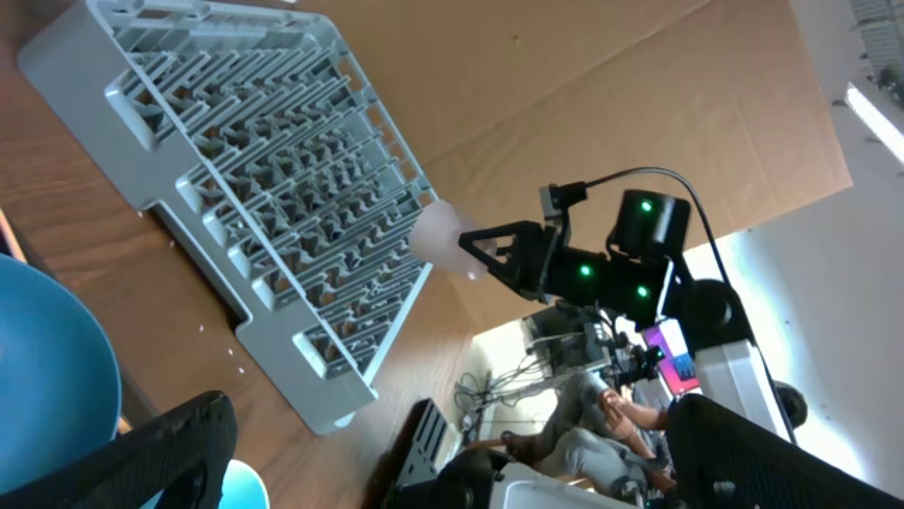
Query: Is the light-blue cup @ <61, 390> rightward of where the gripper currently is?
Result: No
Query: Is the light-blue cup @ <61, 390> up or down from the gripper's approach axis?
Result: Down
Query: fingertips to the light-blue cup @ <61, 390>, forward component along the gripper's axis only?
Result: ~0.179 meters
